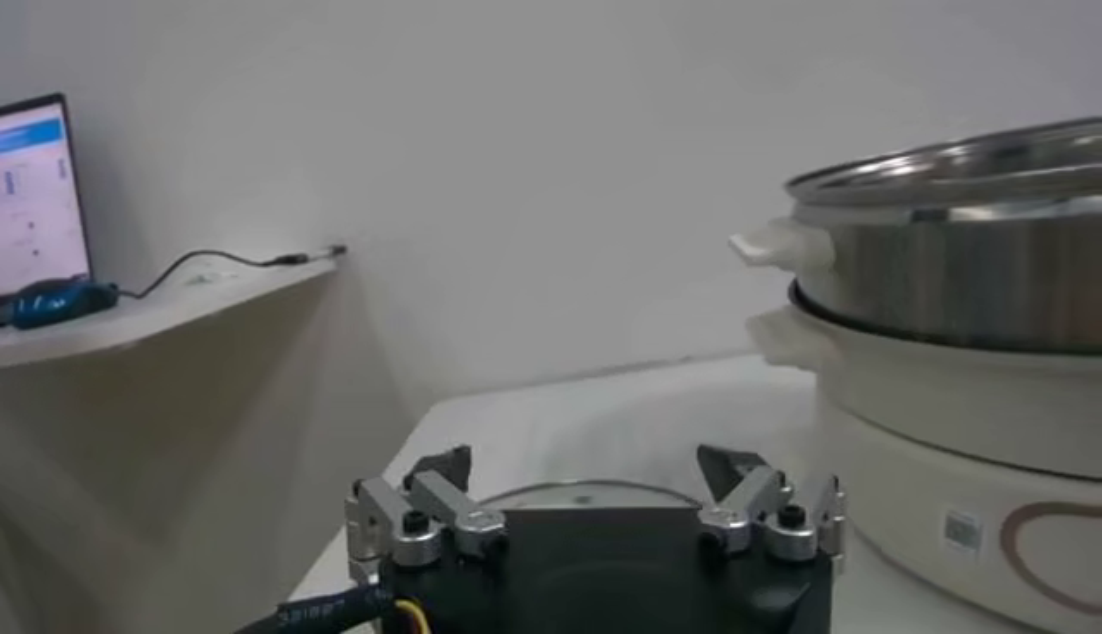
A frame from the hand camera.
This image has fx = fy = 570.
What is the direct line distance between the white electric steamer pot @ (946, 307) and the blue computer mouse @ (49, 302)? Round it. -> ~0.68 meters
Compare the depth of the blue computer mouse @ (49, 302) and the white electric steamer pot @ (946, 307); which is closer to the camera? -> The white electric steamer pot
